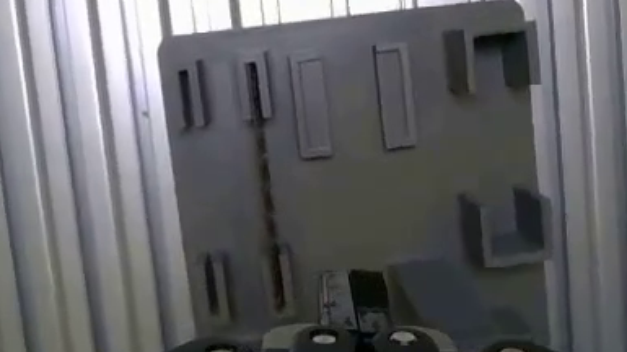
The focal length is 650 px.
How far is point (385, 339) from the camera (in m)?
0.121
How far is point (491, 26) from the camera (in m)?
0.327
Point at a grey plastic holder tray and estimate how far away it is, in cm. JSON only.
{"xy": [399, 139], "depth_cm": 35.7}
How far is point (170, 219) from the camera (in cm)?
37.1
